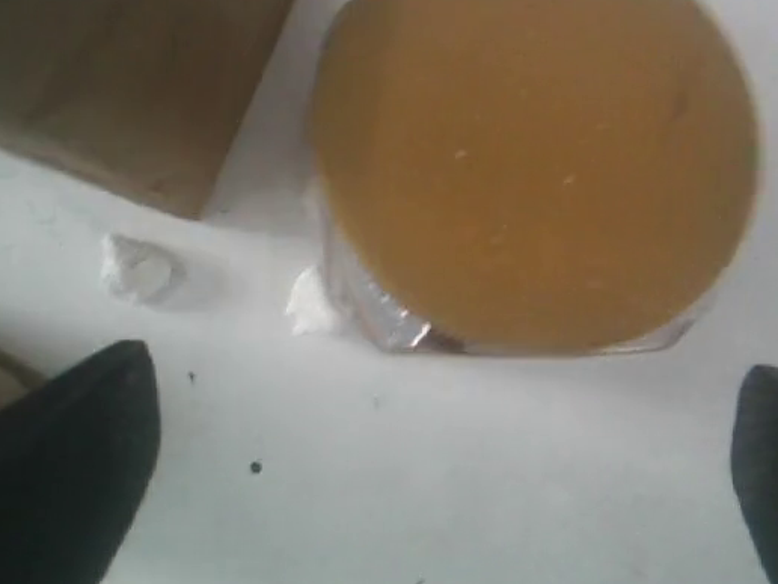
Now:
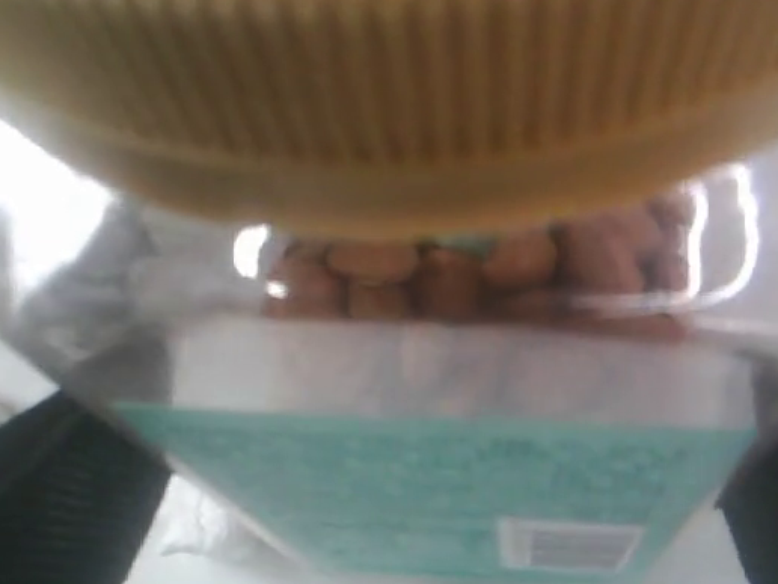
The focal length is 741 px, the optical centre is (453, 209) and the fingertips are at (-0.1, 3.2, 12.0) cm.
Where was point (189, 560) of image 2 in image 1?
[311, 340]
